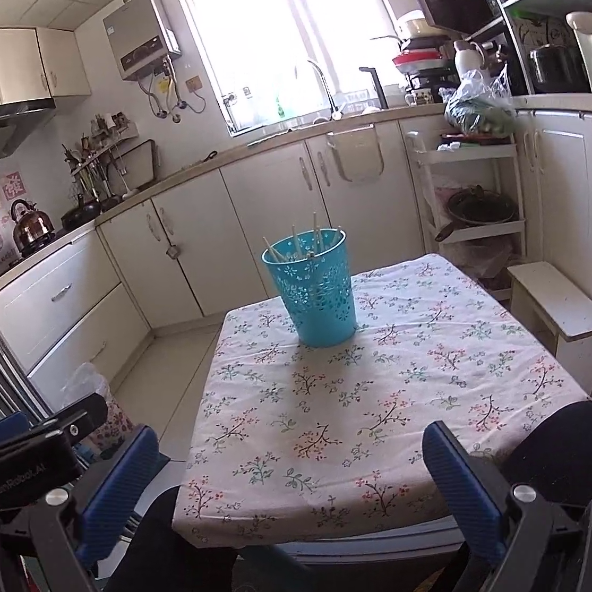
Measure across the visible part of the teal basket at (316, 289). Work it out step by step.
Physical size ≈ 10.4 cm
Opposite edges: (284, 303), (350, 279)
Apparent size = √((350 − 284)² + (303 − 279)²) = 70 px
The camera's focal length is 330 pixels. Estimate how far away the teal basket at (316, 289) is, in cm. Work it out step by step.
Distance from the camera = focal length × physical size / apparent size = 330 × 10.4 / 70 = 49.0 cm
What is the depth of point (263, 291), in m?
1.512
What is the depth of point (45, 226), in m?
1.256
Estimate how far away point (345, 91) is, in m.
1.383
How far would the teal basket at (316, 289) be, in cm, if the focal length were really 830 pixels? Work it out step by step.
Distance from the camera = focal length × physical size / apparent size = 830 × 10.4 / 70 = 123.3 cm
